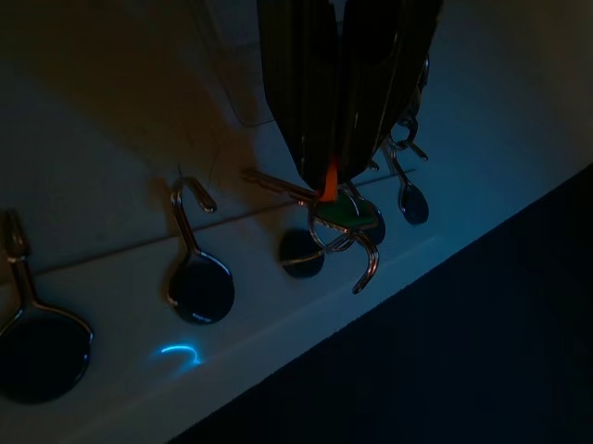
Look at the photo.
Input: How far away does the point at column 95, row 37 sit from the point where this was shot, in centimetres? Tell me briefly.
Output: The depth of the point at column 95, row 37 is 10.6 centimetres.
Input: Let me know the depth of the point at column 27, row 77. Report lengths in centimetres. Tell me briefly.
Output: From the lens, the point at column 27, row 77 is about 9.3 centimetres away.
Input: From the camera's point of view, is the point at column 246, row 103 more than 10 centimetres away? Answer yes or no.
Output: yes
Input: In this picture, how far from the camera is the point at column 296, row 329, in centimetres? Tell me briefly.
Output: Measured from the camera, the point at column 296, row 329 is 13.6 centimetres away.
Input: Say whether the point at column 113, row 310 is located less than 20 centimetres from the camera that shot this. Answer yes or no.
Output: yes
